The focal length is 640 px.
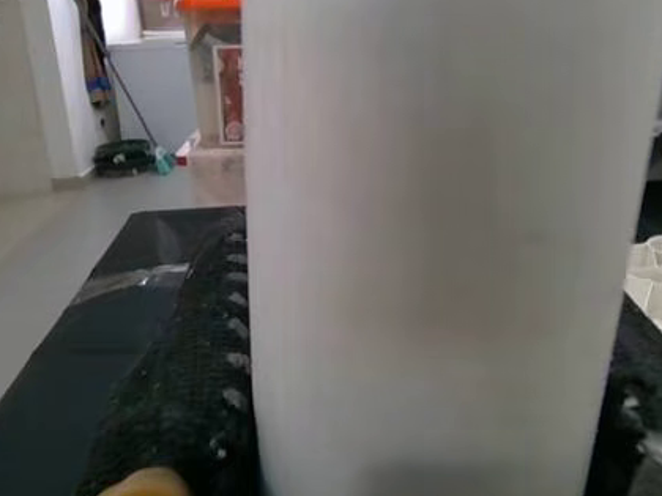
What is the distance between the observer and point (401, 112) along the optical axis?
54 millimetres

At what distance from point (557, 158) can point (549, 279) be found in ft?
0.04

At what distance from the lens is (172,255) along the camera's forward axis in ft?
2.22

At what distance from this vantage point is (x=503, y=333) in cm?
5.8

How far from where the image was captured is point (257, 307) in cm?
5.9

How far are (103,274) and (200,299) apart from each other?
60.6 centimetres

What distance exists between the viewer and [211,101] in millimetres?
1105

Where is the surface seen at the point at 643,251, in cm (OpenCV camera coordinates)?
(27.4, 0.3, 55.3)

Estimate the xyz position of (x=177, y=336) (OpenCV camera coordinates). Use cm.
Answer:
(-1.5, 0.9, 6.5)

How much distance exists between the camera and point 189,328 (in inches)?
2.60

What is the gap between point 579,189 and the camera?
0.06m

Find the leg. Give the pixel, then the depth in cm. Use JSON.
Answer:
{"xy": [451, 139], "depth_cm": 5.4}

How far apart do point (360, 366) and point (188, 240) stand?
0.68 meters

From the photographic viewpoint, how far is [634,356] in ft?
0.22
